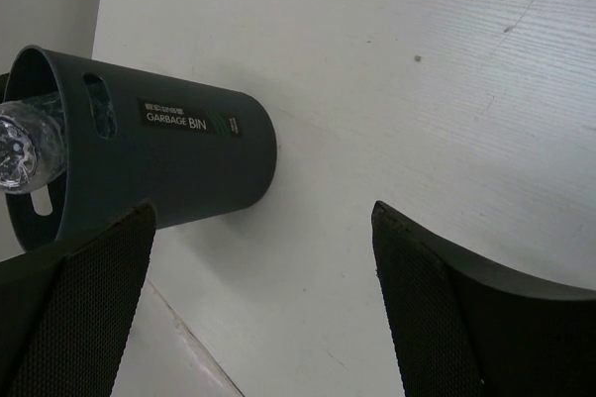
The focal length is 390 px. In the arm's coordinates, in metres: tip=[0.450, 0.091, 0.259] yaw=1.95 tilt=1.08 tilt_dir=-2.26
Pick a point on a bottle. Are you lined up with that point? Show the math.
Bottle: pixel (14, 140)
Spot straight below the gripper: (464, 185)
Error right in the picture ≈ -0.233 m
Error up in the picture ≈ 0.033 m
Picture right, in the arm's axes = (cos(yaw), sin(yaw)) = (cos(1.95), sin(1.95)) = (-0.370, 0.929)
Picture up, in the arm's axes = (-sin(yaw), cos(yaw)) = (-0.929, -0.370)
Move = error right × picture right + error up × picture up = -0.233 × (-0.370, 0.929) + 0.033 × (-0.929, -0.370) = (0.056, -0.229) m
Target = tip + move = (0.450, 0.091) + (0.056, -0.229) = (0.506, -0.138) m
Length of the move = √(0.056² + (-0.229)²) = 0.236 m
Lined up (within 0.02 m)? 0.236 ≥ 0.02, so no
